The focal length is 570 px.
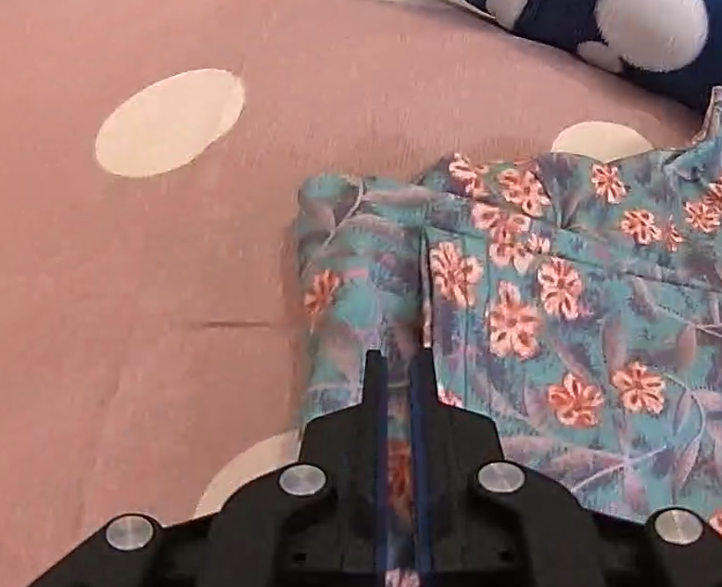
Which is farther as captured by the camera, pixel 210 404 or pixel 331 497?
pixel 210 404

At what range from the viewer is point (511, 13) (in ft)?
0.94

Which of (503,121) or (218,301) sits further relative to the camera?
(503,121)

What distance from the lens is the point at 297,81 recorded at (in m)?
0.24

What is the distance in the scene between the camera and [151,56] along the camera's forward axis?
257 mm

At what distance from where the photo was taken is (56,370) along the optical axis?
158 mm

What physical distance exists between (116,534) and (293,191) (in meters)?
0.15

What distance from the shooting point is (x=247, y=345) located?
0.17 m

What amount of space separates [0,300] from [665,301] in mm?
234

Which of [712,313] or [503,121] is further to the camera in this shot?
[503,121]

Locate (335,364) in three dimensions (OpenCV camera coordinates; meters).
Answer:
(-0.006, 0.018, 0.146)

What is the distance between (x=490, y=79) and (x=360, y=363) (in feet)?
0.56

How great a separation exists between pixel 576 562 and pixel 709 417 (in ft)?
0.45

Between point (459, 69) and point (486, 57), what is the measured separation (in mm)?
20

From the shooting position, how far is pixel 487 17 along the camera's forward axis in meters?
0.30

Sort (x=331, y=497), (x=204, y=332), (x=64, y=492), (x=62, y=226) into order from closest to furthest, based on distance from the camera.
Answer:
(x=331, y=497) → (x=64, y=492) → (x=204, y=332) → (x=62, y=226)

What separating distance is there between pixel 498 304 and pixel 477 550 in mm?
99

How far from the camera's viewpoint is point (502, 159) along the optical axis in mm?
221

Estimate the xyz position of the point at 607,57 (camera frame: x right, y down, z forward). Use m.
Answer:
(0.135, -0.127, 0.272)

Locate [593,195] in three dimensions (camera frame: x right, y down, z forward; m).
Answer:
(0.088, -0.036, 0.201)

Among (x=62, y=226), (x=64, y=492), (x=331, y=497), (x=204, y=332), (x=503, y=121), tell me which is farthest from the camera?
(x=503, y=121)

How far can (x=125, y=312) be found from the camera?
0.17 meters

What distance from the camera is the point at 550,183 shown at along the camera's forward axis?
0.20 m
